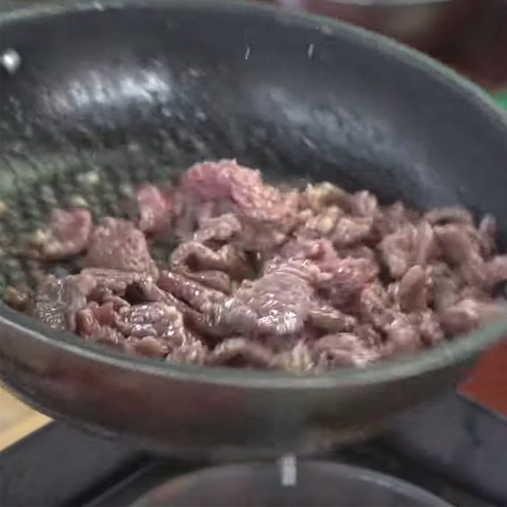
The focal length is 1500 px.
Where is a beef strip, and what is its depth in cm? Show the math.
Pixel: (119, 248)
Edge pixels: (91, 237), (156, 266)
Apparent size = sqrt((156 - 91)**2 + (266 - 237)**2) = 71 px
Real size ~ 3.6 cm
Depth = focal length * real size / apparent size = 1500 * 3.6 / 71 = 76.1 cm
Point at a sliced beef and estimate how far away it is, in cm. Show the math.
Pixel: (240, 190)
Edge pixels: (188, 171), (295, 210)
Apparent size = sqrt((295 - 188)**2 + (210 - 171)**2) = 114 px
Real size ~ 6.0 cm
Depth = focal length * real size / apparent size = 1500 * 6.0 / 114 = 78.9 cm
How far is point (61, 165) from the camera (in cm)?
80.9
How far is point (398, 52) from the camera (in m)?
0.787
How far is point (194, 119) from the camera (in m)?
0.836
